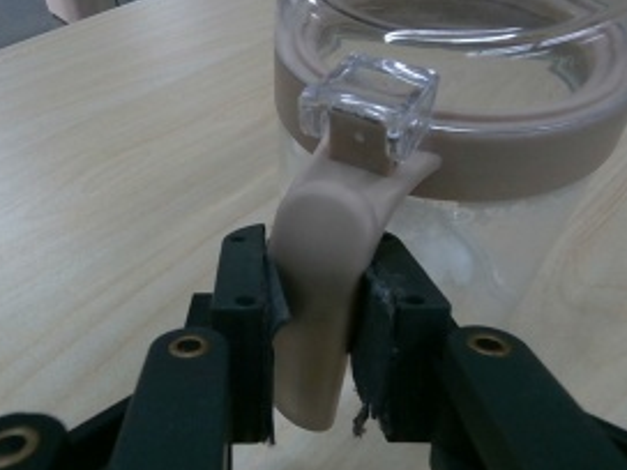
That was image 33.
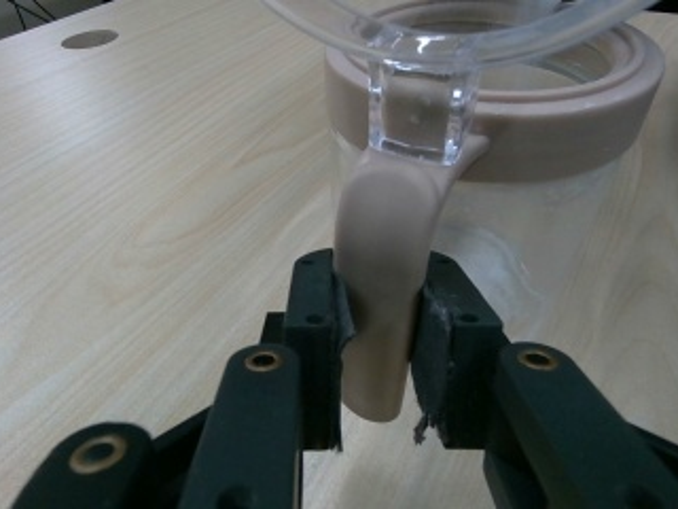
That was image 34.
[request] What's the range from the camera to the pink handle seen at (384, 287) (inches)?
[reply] 2.9 inches
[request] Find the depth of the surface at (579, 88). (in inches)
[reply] 3.5 inches
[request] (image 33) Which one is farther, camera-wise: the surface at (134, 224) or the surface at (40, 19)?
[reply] the surface at (40, 19)
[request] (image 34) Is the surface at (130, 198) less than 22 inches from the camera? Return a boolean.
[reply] true
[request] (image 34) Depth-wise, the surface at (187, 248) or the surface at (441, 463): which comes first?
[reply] the surface at (441, 463)
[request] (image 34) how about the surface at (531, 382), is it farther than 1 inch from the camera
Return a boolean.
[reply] true
